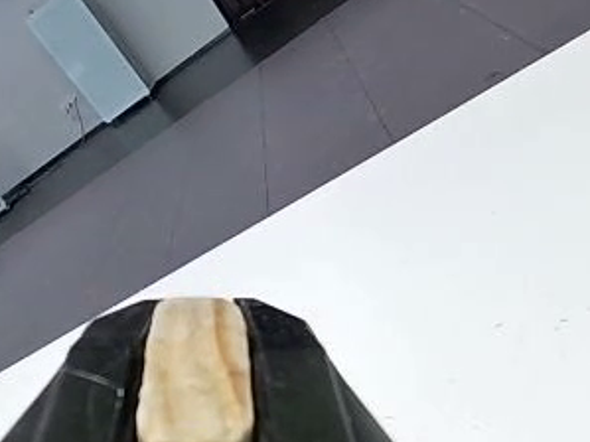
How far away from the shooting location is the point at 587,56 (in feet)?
1.109

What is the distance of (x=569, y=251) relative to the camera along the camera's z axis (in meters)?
0.235

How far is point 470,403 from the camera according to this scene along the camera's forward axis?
203 mm

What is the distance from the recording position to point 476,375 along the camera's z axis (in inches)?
8.27

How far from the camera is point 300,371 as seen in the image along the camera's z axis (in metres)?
0.070

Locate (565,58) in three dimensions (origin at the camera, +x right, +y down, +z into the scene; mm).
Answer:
(139, -84, 349)

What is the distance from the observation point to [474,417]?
7.79 inches

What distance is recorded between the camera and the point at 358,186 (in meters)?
0.364

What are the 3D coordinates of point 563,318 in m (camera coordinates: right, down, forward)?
(0.088, 0.033, 0.213)

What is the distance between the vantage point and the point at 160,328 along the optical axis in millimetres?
76

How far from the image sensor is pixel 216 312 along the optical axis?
80mm

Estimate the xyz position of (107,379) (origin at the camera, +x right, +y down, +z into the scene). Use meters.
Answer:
(-0.021, 0.018, 0.065)
